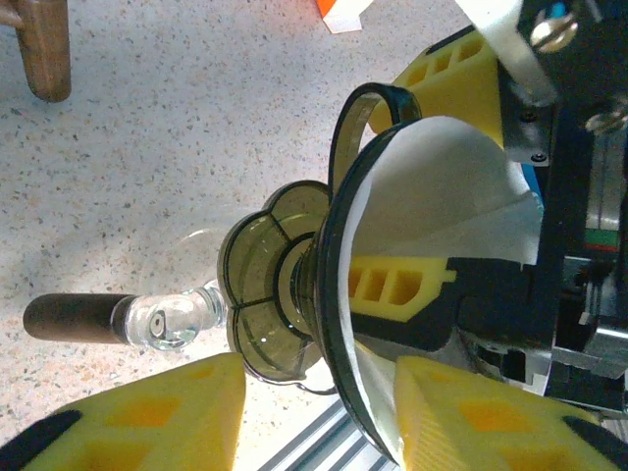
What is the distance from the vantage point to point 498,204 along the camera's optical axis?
133 mm

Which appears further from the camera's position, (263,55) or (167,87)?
(263,55)

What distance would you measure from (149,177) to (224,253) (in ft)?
0.412

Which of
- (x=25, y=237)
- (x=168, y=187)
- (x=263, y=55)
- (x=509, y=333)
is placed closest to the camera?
(x=509, y=333)

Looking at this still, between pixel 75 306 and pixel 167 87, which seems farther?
pixel 167 87

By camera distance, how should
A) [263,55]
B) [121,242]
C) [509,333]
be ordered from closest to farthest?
[509,333] < [121,242] < [263,55]

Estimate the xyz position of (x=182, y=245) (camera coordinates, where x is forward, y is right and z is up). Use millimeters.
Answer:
(255, -88, -7)

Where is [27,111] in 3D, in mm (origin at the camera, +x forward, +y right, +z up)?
(212, -160, 69)

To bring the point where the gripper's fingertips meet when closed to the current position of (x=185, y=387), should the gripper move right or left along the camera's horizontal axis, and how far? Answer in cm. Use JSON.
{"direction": "left", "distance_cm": 2.6}

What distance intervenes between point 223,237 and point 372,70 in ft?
0.802

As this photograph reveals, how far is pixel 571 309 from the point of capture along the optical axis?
92mm

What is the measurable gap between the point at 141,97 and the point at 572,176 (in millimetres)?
249

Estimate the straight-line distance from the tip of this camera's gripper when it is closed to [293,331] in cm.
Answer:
7.2

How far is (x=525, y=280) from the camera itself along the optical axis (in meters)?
0.086

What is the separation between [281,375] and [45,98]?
18.9cm

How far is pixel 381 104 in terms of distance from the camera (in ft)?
0.454

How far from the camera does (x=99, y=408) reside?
0.064 metres

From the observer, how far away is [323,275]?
3.50 inches

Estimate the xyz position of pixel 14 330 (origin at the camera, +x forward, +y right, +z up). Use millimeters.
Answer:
(197, -156, -50)

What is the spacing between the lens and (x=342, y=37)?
0.372m

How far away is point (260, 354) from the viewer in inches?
6.18

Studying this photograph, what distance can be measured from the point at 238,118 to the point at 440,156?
213mm

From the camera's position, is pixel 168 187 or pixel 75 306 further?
pixel 168 187

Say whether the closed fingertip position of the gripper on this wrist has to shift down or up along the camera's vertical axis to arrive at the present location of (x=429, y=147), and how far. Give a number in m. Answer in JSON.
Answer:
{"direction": "up", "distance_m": 0.059}

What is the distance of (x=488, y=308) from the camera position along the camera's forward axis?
0.088 m

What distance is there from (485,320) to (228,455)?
6.4cm

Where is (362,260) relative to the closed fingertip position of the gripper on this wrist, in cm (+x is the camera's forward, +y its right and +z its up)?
(3.1, 1.5, 2.6)
